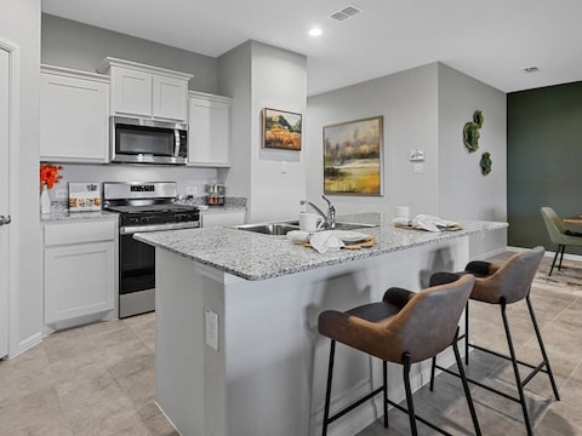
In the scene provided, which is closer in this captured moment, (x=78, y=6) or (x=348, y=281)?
(x=348, y=281)

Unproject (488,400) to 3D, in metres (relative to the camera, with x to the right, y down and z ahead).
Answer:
(1.05, 0.98, 2.15)

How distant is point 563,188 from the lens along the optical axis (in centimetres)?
614

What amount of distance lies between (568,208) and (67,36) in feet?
22.9

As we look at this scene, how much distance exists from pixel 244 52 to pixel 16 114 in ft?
7.75

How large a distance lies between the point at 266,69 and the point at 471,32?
81.3 inches

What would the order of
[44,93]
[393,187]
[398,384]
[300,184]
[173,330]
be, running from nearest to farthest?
[173,330], [398,384], [44,93], [300,184], [393,187]

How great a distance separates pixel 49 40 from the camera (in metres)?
3.28

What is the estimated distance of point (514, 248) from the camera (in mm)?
6608

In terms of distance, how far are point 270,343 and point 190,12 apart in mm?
3041

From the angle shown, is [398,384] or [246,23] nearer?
[398,384]

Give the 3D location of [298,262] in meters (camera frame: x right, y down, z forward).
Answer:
(0.02, 0.15, 1.32)

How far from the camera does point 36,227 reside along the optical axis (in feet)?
8.67

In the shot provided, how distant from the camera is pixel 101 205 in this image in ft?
11.7

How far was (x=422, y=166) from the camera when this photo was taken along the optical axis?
5.02 m

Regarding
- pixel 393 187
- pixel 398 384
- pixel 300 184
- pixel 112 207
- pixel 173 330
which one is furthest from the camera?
pixel 393 187

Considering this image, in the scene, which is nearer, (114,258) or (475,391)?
(475,391)

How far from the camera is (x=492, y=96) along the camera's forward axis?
243 inches

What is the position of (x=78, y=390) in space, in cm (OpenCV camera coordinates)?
(-120, 98, 207)

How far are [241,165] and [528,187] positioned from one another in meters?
4.91

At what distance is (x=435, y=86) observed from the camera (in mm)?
4843

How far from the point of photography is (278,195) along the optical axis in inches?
170

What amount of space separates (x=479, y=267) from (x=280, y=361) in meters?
1.40
